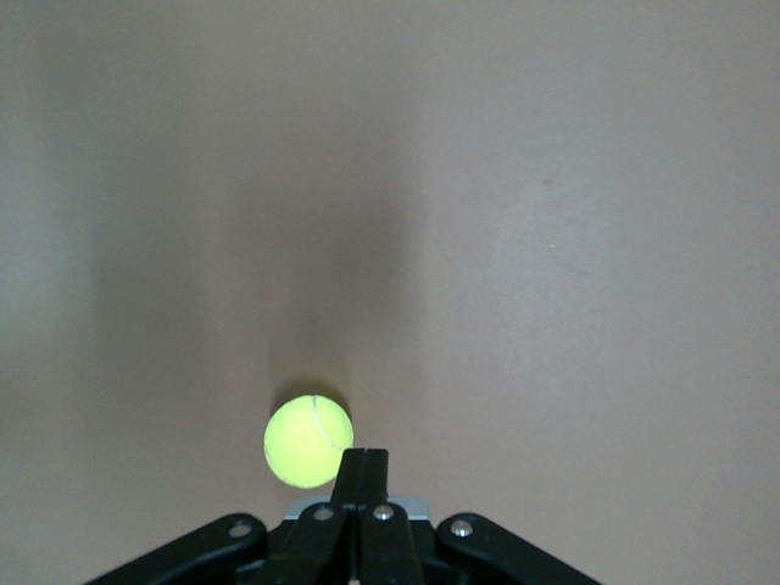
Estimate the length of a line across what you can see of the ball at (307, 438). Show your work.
True size ≈ 6.8 cm
Endpoints: (283, 482), (330, 398)
Size in pixels = √((330 − 283)² + (482 − 398)²) = 96 px
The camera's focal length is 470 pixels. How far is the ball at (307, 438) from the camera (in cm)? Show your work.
Depth = focal length × true size ÷ size in pixels = 470 × 6.8 ÷ 96 = 33.3 cm
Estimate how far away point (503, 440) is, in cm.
35.8
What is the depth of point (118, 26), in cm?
33.4
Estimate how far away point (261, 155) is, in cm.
34.0
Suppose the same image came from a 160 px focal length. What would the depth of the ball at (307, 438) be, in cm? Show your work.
Depth = focal length × true size ÷ size in pixels = 160 × 6.8 ÷ 96 = 11.3 cm
